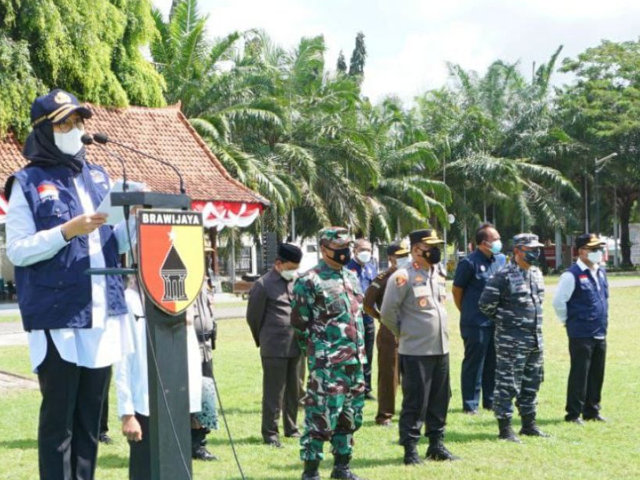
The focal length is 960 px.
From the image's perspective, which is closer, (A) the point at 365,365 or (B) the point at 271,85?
(A) the point at 365,365

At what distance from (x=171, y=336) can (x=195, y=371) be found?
5.17 feet

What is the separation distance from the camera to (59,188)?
4.04 meters

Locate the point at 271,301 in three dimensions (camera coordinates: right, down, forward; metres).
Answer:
(-0.43, 0.55, 8.53)

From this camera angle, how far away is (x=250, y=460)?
7564mm

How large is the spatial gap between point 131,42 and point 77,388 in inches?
1052

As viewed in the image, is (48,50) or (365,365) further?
(48,50)

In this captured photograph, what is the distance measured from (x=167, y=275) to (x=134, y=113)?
88.0 ft

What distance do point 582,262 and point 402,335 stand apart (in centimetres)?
268

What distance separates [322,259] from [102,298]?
2964 millimetres

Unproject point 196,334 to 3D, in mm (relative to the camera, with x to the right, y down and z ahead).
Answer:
(-876, 672, 6792)

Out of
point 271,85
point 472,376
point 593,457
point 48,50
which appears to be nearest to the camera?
point 593,457

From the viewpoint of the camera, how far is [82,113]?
4.02 m

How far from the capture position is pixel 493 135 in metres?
47.1

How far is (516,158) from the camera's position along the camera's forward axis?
48.8 meters

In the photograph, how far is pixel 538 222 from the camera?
4851 centimetres

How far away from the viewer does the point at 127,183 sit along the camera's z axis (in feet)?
12.5

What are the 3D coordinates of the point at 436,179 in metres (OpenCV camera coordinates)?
(5.66, -2.96, 46.66)

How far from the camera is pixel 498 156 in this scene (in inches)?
1928

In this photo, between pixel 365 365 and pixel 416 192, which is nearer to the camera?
pixel 365 365

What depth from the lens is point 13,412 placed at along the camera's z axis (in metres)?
10.1

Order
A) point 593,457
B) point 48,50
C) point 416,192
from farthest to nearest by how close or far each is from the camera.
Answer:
point 416,192, point 48,50, point 593,457

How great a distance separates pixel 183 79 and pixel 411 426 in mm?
26189
